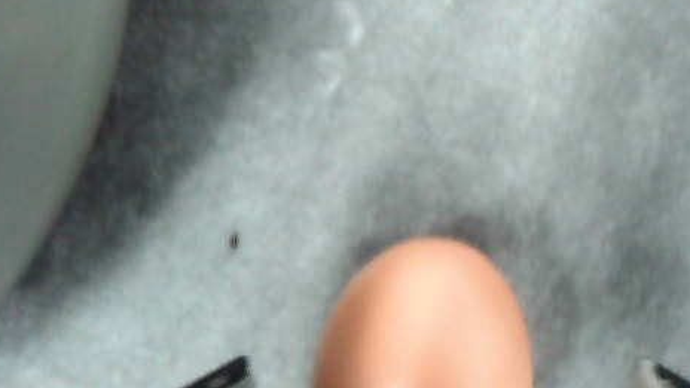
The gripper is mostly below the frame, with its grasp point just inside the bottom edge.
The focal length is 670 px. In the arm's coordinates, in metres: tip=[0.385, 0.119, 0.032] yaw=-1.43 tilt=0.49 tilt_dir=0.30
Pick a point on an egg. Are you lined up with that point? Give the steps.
Egg: pixel (421, 387)
Spot straight below the gripper: (443, 374)
Error right in the image ≈ -0.002 m
Error up in the image ≈ -0.001 m
Image right, in the arm's axes = (cos(yaw), sin(yaw)) = (cos(-1.43), sin(-1.43)) = (0.140, -0.990)
Image up, in the arm's axes = (-sin(yaw), cos(yaw)) = (0.990, 0.140)
Move = error right × image right + error up × image up = -0.002 × (0.140, -0.990) + (-0.001) × (0.990, 0.140) = (-0.001, 0.002) m
Goal = tip + move = (0.385, 0.119) + (-0.001, 0.002) = (0.384, 0.121) m
Distance to move = √((-0.001)² + 0.002²) = 0.002 m
Lined up (within 0.02 m)? 0.002 < 0.02, so yes
